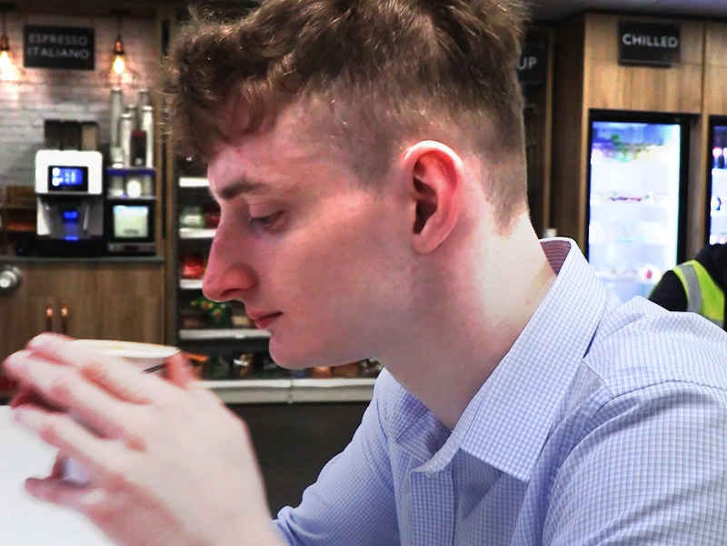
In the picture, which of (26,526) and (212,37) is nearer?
(212,37)

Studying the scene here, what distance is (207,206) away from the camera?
227 inches

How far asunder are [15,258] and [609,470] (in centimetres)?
518

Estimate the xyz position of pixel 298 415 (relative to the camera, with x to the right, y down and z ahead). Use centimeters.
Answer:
(-50, 110, 550)

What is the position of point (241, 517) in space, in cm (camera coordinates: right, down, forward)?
(-10, 20, 58)

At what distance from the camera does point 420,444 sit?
1.07 meters

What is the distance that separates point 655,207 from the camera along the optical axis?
609 centimetres

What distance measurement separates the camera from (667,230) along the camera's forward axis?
604cm

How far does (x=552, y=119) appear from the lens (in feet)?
20.0

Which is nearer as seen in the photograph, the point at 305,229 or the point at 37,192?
the point at 305,229

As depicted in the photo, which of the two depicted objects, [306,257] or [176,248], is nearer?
[306,257]

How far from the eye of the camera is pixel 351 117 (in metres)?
0.87

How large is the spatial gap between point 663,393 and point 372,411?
64 centimetres

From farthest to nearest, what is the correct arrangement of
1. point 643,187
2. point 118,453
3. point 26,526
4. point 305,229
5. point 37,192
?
point 643,187, point 37,192, point 26,526, point 305,229, point 118,453

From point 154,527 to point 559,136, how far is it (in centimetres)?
589

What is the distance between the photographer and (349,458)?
4.30ft

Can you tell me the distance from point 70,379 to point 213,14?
62cm

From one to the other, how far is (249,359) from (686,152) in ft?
13.0

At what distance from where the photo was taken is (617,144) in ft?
19.5

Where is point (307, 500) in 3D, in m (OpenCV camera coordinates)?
(-0.10, 0.42, 1.31)

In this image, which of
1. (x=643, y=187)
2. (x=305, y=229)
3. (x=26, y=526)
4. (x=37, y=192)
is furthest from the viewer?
(x=643, y=187)

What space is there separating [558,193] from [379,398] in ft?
16.7

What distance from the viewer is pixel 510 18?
99 cm
